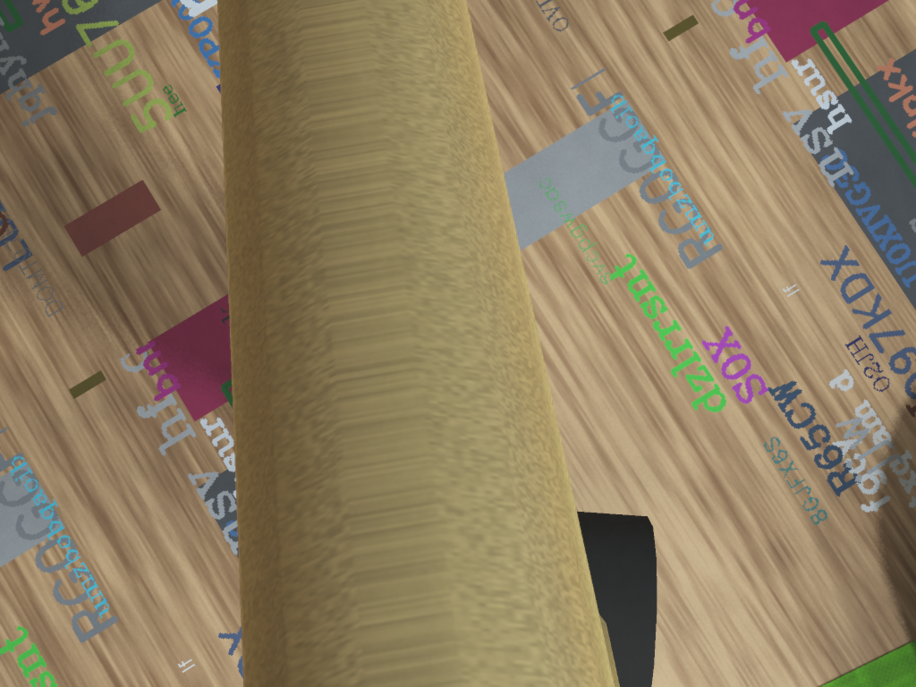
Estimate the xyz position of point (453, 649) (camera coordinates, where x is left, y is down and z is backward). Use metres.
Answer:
(0.001, 0.036, -0.184)

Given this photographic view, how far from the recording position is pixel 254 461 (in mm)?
217

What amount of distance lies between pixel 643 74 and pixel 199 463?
0.24 meters

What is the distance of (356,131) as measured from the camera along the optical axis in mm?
247

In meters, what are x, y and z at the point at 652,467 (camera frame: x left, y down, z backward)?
(-0.077, 0.049, -0.611)

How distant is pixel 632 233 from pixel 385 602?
0.45m

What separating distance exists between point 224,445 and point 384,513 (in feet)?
1.39

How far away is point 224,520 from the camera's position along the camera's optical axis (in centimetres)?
60.7

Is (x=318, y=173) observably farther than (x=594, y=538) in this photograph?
No

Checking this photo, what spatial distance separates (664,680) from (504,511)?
0.42 m

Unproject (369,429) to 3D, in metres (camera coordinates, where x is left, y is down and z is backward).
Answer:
(0.012, 0.012, -0.207)

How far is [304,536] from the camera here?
0.20m

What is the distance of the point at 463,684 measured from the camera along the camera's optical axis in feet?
0.59

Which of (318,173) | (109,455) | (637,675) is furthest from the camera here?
(109,455)

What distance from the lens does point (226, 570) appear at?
605 mm

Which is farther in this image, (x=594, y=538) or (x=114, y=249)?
(x=114, y=249)

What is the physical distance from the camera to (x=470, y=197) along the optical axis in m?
0.24

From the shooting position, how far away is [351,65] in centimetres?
25.8

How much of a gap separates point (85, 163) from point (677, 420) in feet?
0.85

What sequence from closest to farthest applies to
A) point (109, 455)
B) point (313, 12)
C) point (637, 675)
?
point (313, 12)
point (637, 675)
point (109, 455)

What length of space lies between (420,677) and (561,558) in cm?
3.0

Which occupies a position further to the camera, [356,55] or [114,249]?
[114,249]

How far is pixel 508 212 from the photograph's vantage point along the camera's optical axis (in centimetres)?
26.0
